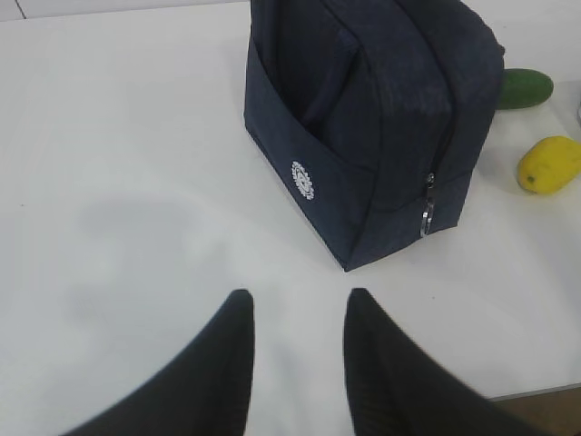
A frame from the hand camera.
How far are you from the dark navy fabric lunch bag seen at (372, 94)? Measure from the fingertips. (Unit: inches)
7.3
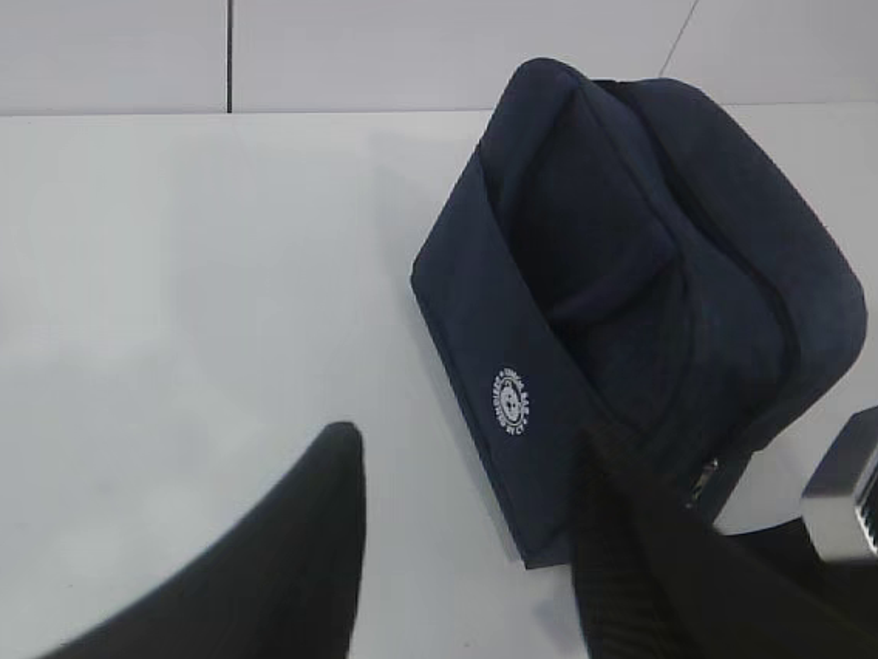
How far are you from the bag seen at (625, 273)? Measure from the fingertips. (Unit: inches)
8.9
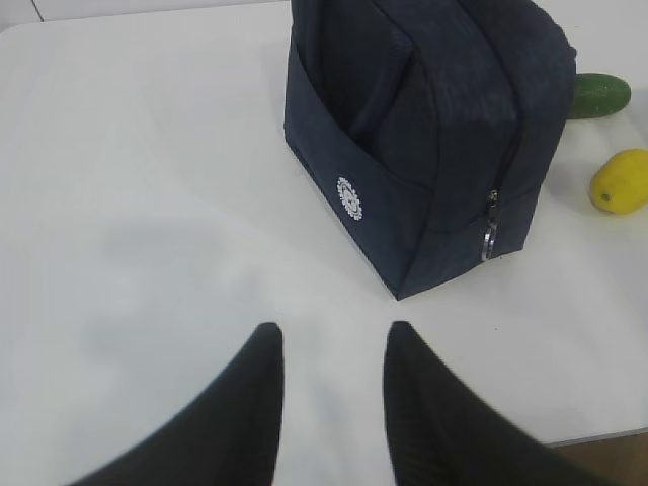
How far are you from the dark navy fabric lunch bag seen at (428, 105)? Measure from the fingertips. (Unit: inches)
7.5
